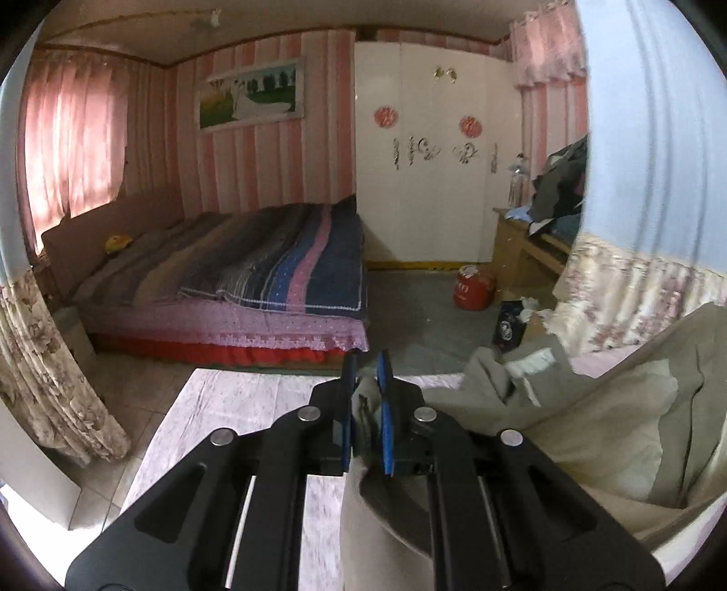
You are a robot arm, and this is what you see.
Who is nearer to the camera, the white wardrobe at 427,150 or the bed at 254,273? The bed
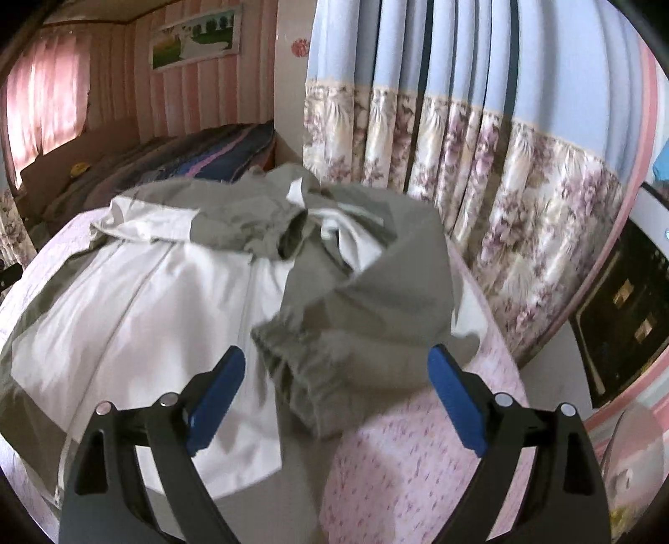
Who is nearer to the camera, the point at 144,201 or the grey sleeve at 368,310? The grey sleeve at 368,310
